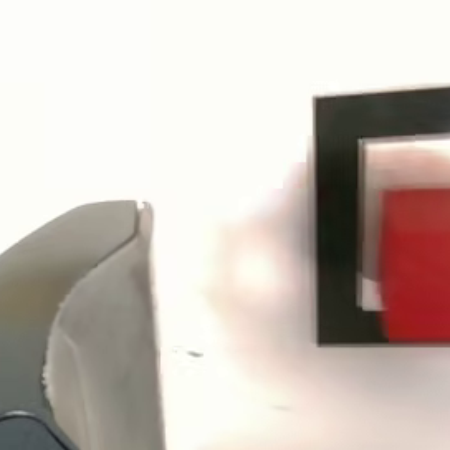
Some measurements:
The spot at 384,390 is 0 centimetres above the table.
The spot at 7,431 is 18 centimetres above the table.
